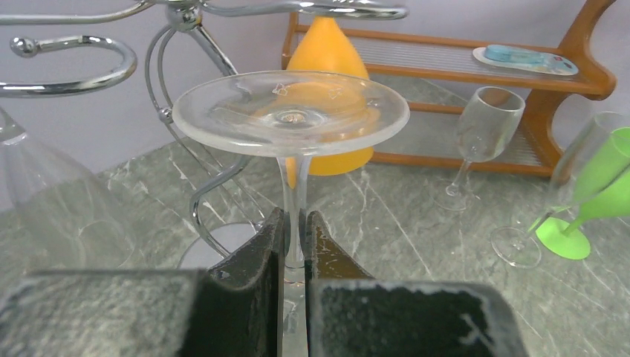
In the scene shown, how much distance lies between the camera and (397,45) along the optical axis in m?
0.548

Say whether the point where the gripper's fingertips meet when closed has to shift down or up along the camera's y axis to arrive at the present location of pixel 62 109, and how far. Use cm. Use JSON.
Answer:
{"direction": "up", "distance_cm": 11.4}

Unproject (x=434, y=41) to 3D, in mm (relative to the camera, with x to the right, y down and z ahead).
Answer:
(209, -242, 555)

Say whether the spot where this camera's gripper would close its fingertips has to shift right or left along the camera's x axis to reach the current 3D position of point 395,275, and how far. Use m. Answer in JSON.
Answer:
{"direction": "right", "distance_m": 0.111}

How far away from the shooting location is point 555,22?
1.929 feet

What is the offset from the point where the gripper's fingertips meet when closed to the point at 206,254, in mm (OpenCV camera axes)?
(-126, 73, 241)

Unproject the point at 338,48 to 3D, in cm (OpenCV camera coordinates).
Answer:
(1.7, -9.4, 22.8)

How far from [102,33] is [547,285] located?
669 mm

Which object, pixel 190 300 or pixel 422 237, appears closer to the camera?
pixel 190 300

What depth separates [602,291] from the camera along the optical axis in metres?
0.412

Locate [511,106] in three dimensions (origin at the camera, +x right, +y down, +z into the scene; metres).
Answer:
(0.249, -0.093, 0.401)

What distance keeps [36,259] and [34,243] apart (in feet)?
0.097

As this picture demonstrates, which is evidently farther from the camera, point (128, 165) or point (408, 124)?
point (408, 124)

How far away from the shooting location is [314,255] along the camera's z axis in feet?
0.305

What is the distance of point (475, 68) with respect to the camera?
501 mm

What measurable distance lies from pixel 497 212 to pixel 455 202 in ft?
0.209

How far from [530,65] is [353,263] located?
23.02 inches

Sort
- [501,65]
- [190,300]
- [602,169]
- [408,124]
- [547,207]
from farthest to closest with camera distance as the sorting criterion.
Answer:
[408,124], [501,65], [547,207], [602,169], [190,300]

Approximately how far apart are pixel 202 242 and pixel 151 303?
39.9cm

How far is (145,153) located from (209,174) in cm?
12.6

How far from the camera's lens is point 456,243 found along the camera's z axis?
45.1cm

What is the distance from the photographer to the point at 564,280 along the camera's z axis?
420mm

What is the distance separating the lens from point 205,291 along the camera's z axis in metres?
0.034

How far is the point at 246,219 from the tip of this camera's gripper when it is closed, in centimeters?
32.4

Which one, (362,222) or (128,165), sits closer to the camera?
(362,222)

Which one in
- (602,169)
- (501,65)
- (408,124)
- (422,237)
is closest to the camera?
(602,169)

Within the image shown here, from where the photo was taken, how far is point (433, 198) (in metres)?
0.507
